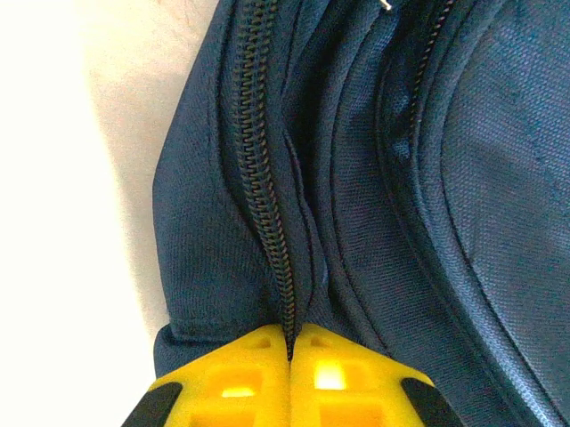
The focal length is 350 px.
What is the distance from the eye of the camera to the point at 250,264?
9.3 centimetres

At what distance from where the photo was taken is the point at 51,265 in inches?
4.18

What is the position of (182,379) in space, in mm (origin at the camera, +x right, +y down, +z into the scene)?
(-19, 31, 65)

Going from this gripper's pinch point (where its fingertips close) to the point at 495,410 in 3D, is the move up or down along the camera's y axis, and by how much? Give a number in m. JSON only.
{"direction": "down", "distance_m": 0.036}

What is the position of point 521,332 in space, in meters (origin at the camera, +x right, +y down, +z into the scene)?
(0.079, 0.040, 0.116)

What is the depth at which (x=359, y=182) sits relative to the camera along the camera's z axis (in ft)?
0.357

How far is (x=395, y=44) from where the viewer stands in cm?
10.4

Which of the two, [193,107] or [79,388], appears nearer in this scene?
[193,107]

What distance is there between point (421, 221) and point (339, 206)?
0.026 metres

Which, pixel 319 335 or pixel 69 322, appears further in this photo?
pixel 69 322

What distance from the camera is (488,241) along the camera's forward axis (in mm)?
112

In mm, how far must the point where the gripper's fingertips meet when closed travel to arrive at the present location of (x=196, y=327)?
29

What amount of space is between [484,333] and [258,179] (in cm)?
9.2

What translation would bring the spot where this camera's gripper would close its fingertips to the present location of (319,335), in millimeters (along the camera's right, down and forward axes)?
(6, -6, -11)

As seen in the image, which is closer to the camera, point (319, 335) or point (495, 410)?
point (319, 335)

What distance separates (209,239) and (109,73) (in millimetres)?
56

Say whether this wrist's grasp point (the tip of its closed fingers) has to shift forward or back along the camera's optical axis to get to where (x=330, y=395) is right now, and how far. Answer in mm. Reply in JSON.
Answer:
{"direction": "back", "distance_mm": 34}

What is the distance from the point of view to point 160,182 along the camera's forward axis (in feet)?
0.323

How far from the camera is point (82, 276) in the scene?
11.0cm

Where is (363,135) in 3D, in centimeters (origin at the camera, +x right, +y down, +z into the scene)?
(2.4, -2.4, 10.8)

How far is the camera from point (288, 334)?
8.4 centimetres

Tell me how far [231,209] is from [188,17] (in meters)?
0.059

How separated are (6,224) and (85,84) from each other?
0.046m

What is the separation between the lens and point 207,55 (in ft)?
0.270

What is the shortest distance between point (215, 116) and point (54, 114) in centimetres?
4.9
